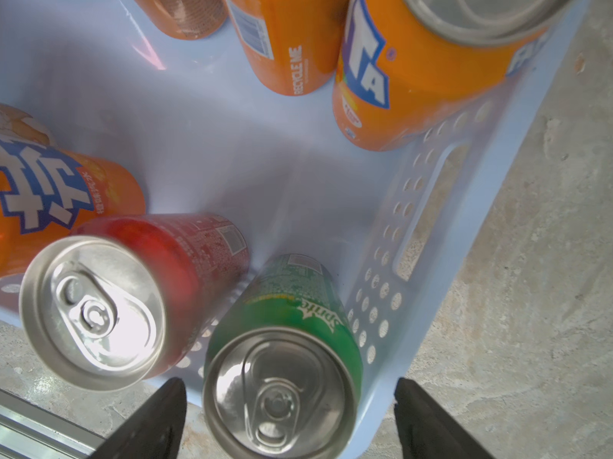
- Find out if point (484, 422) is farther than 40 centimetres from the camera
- No
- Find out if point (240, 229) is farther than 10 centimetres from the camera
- Yes
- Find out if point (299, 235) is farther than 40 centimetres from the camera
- No
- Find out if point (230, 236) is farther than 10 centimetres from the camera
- Yes
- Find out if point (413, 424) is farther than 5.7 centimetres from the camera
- Yes
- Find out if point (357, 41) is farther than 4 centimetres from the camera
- Yes
